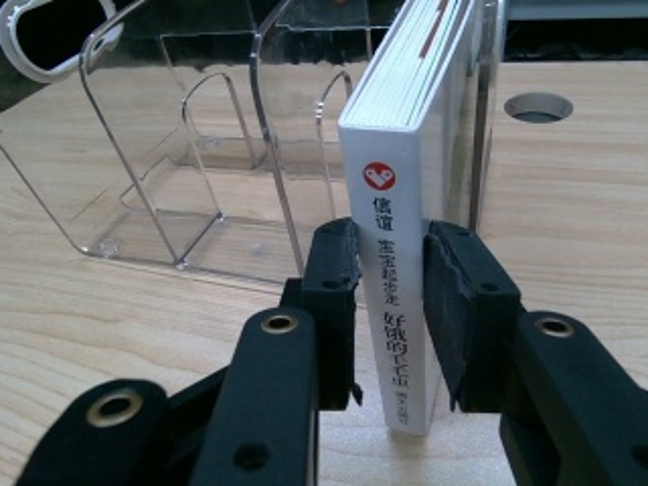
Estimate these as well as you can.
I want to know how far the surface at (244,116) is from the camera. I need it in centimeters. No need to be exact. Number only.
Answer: 30
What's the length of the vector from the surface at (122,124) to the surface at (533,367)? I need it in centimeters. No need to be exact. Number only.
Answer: 20
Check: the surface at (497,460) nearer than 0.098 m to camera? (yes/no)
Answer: No
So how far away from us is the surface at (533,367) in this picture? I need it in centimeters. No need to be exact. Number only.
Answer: 6
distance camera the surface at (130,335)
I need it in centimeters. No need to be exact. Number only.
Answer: 23
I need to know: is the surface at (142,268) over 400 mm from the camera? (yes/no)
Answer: No
